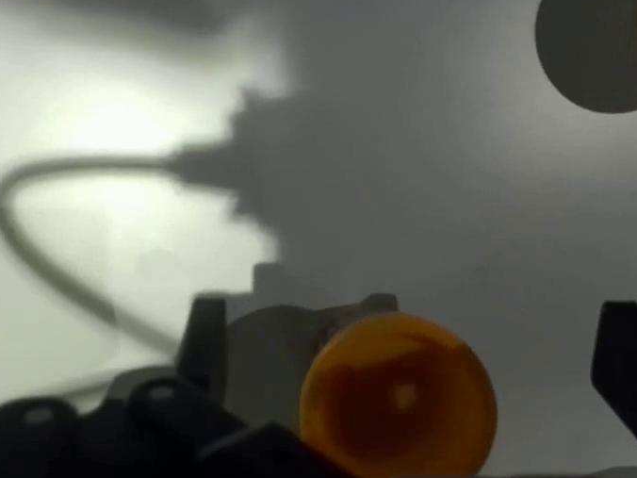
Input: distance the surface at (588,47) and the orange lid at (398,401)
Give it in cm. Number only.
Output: 13.3
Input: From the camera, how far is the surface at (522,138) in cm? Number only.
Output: 23.0
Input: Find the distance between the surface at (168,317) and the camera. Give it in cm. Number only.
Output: 22.5
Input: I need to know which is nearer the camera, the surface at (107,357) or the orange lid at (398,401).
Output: orange lid at (398,401)
